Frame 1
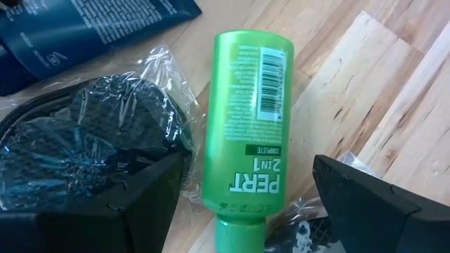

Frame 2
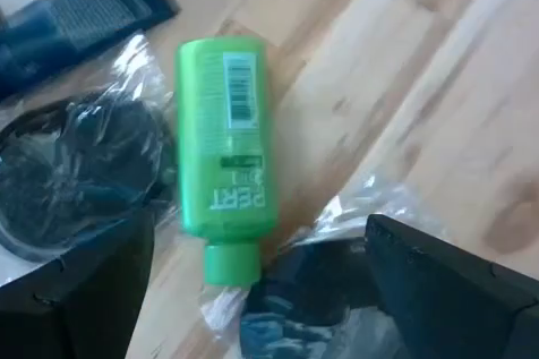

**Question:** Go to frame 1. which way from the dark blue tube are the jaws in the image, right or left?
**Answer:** Right

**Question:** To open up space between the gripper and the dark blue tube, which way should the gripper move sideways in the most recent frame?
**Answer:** Right

